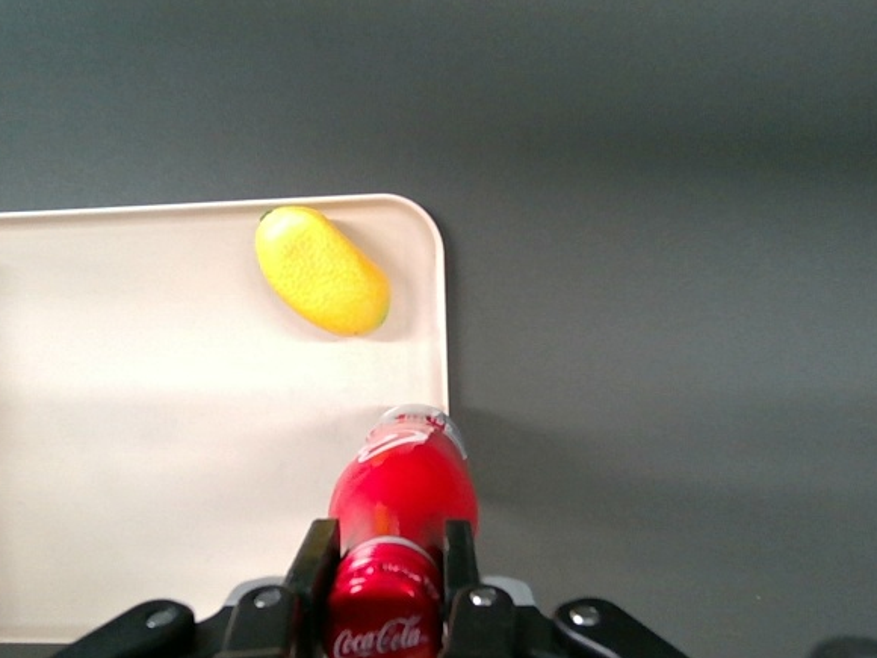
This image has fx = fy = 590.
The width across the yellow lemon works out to 1.8 inches.
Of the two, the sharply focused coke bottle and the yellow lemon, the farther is the yellow lemon.
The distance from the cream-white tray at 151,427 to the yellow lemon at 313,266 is 6.1 inches.
